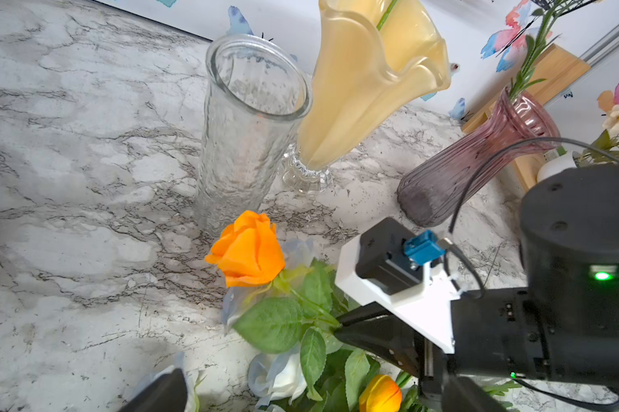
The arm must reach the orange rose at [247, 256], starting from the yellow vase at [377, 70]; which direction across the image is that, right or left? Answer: Left
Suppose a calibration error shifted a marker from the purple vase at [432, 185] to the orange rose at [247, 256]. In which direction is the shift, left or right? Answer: Left
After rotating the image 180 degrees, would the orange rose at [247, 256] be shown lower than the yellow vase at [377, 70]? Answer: No
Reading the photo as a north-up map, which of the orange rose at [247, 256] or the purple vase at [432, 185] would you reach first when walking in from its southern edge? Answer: The orange rose
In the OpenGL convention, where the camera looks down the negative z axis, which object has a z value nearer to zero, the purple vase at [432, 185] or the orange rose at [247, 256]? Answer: The orange rose
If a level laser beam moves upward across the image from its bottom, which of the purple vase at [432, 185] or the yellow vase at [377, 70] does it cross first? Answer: The purple vase
